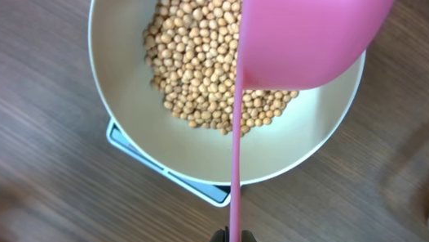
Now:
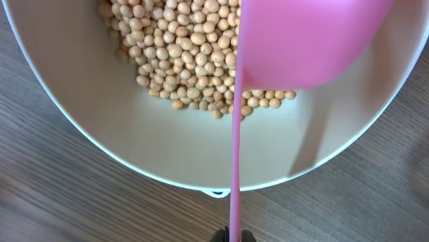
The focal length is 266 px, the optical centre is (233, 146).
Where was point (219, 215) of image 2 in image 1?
[220, 225]
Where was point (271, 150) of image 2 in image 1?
[263, 158]
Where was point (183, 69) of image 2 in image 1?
[200, 96]
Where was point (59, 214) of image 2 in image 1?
[77, 221]
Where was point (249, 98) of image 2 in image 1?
[247, 119]
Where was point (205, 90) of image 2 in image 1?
[214, 113]
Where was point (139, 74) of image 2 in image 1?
[166, 100]
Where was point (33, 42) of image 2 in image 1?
[102, 74]
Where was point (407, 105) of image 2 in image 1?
[373, 132]
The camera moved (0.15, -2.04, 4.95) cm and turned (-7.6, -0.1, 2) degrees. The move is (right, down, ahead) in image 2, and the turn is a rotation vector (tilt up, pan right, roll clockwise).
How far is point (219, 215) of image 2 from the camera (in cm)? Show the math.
Match in image 1: (220, 225)
Lens distortion: small
With the camera's turn undone = (220, 225) rotated by (7.6, 0.1, -2) degrees = (223, 188)
Shift in y = 188 − 215 = -27 px
Pixels from centre = 188 − 146 = 42 px
Depth = (focal length × move down − pixels from centre × move ahead) ÷ shift = (266 × (-2.04) − 42 × 4.95) ÷ (-27) = (-542.64 − 207.9) ÷ (-27) = -750.54 ÷ (-27) = 27.8 cm
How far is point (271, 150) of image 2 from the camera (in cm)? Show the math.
Match in image 1: (263, 158)
Lens distortion: small
With the camera's turn undone = (263, 158) rotated by (7.6, 0.1, -2) degrees = (263, 122)
Shift in y = 122 − 150 = -28 px
Pixels from centre = 122 − 146 = -24 px
Depth = (focal length × move down − pixels from centre × move ahead) ÷ shift = (266 × (-2.04) − (-24) × 4.95) ÷ (-28) = (-542.64 − (-118.8)) ÷ (-28) = -423.84 ÷ (-28) = 15.1 cm
